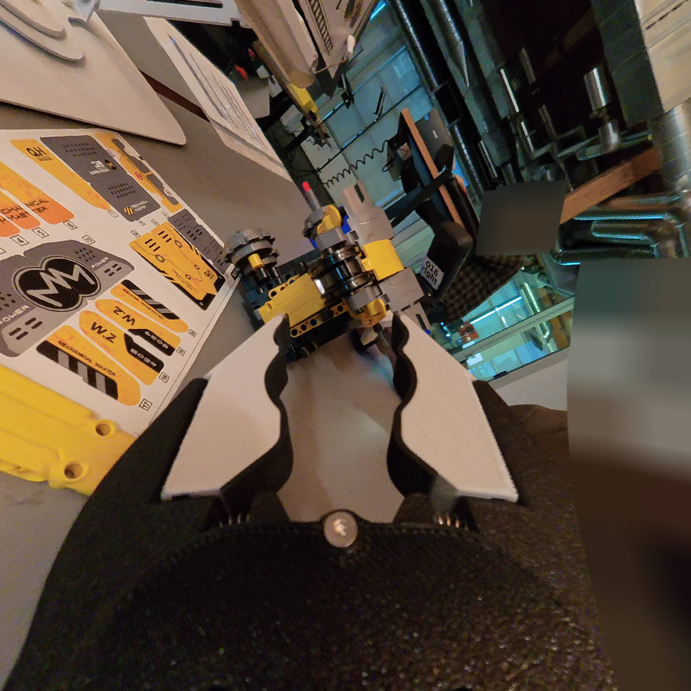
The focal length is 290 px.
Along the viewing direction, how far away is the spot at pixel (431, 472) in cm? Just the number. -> 6.6
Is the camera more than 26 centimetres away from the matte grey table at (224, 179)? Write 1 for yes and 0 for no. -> 1
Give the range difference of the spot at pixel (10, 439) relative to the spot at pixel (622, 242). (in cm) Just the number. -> -283.0
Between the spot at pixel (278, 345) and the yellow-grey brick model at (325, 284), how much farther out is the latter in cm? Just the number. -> 6.7
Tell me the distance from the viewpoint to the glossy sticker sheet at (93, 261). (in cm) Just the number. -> 14.3
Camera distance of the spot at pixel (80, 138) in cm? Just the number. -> 17.5
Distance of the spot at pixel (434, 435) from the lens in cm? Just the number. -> 7.4
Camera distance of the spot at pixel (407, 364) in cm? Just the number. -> 10.0
